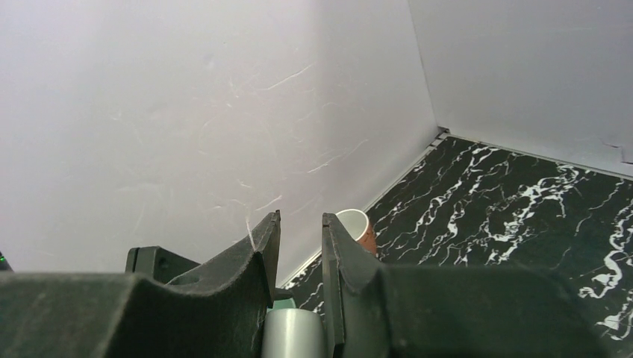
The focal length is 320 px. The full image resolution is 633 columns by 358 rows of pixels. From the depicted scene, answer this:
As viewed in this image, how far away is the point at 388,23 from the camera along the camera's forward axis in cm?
65.5

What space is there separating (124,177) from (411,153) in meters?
0.617

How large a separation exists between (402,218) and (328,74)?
0.320 metres

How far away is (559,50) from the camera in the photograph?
0.522 metres

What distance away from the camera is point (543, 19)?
51.2 cm

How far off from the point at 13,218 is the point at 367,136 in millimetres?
613

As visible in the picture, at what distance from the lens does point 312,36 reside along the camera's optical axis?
57.1 centimetres

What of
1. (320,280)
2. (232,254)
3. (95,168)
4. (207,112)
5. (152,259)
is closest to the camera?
(232,254)

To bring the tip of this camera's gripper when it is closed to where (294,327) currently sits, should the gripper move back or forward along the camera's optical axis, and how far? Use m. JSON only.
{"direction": "back", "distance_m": 0.052}

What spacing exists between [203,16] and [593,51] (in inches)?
23.22

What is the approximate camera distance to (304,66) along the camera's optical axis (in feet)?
1.912

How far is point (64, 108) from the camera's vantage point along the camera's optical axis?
0.414 metres

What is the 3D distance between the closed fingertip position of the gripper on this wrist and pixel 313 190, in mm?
537

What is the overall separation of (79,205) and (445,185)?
648mm

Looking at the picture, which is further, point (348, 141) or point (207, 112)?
point (348, 141)

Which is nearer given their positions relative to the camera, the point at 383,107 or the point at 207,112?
the point at 207,112

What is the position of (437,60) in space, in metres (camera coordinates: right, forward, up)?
(0.265, 0.708, 0.269)

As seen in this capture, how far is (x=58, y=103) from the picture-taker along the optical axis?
409 mm

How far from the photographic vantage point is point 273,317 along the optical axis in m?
0.101

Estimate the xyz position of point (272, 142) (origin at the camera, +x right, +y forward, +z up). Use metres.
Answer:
(-0.083, 0.595, 0.072)

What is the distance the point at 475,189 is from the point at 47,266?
73.2 centimetres

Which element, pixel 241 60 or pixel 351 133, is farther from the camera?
pixel 351 133

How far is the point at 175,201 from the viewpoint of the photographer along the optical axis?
1.741 feet

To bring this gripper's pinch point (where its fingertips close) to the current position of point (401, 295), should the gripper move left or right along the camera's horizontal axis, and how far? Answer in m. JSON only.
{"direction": "right", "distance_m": 0.017}

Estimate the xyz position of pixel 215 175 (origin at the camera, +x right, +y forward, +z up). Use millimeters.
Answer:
(-174, 555, 11)

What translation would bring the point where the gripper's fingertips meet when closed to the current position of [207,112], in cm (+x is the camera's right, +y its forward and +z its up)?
(-16.6, 36.6, 12.9)

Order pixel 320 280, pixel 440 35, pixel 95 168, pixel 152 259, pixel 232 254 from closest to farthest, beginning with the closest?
pixel 232 254, pixel 152 259, pixel 95 168, pixel 320 280, pixel 440 35
